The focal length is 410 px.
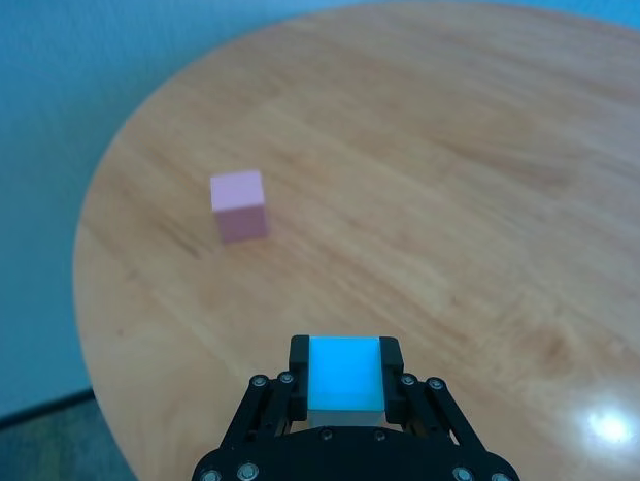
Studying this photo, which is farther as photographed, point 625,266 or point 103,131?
point 103,131

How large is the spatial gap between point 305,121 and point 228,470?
28.8cm

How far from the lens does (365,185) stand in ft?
0.948

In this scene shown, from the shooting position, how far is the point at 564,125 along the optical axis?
33.3 centimetres

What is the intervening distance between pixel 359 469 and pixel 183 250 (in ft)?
0.621

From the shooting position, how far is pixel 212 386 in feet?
0.648

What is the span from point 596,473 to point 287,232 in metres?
0.198

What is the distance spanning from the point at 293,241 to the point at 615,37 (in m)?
0.425

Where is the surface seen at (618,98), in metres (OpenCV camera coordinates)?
(0.263, -0.125, 0.355)

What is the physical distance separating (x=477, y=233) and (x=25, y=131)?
49.8 centimetres

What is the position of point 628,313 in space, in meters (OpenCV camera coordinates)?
(0.172, 0.040, 0.223)

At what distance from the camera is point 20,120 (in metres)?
0.451

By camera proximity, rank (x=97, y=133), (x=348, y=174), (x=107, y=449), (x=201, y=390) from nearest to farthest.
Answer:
(x=201, y=390)
(x=348, y=174)
(x=97, y=133)
(x=107, y=449)

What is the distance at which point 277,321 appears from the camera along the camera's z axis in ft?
0.723

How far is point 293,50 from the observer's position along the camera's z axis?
417 millimetres

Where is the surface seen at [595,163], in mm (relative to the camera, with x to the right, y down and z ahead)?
(207, -58, 302)

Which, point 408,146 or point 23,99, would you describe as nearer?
point 408,146

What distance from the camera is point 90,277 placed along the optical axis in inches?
9.42

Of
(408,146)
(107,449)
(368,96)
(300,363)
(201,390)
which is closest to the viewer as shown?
(300,363)

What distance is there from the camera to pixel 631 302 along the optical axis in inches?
8.92

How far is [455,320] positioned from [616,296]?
9.7cm

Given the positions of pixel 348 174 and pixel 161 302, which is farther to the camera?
pixel 348 174

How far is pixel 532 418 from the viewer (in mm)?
188
